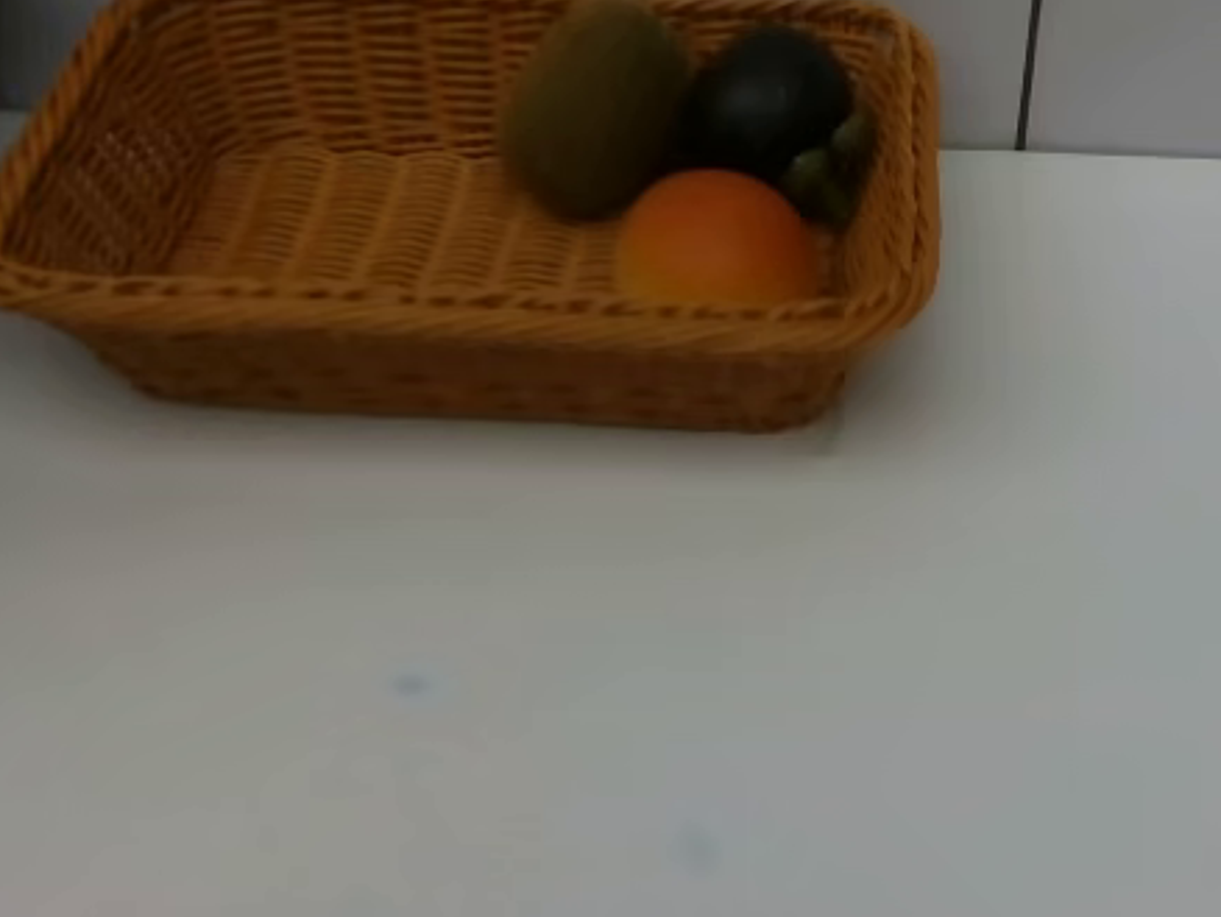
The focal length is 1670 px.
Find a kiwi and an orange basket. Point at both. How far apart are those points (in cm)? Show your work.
Kiwi: pixel (586, 126), depth ≈ 65.5 cm
Orange basket: pixel (260, 199), depth ≈ 70.0 cm
Gap in the image plane ≈ 14.2 cm
Depth gap = 70.0 − 65.5 = 4.5 cm
Distance = √(gap in the image plane² + depth gap²) = √(14.2² + 4.5²) = 14.9 cm
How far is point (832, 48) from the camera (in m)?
0.691
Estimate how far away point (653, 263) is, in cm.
62.0
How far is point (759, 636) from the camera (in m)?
0.541
